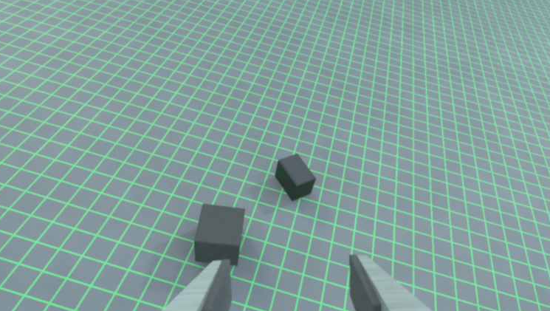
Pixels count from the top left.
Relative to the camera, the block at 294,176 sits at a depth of 11 in.
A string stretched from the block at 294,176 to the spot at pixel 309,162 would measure 2 in.
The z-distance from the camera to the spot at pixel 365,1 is 22 in.
